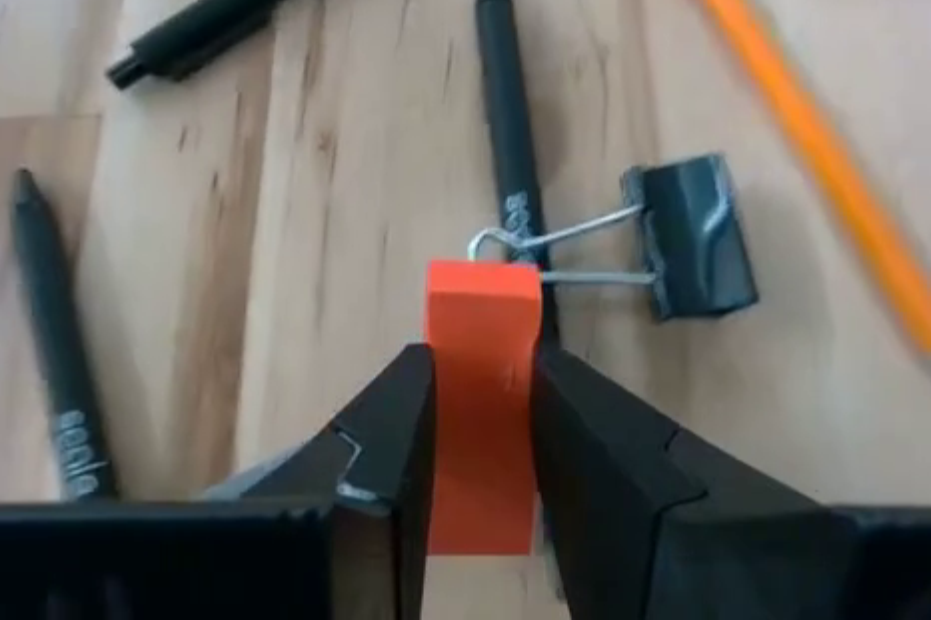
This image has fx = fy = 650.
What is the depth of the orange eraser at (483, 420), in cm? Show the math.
Physical size ≈ 4.6 cm
Opposite edges: (483, 261), (483, 555)
Size in the image = 555 - 261 = 294 px
Distance = focal length × physical size / size in the image = 650 × 4.6 / 294 = 10.2 cm
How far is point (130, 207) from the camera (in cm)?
16.0
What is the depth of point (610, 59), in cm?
15.8
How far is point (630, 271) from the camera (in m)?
0.144
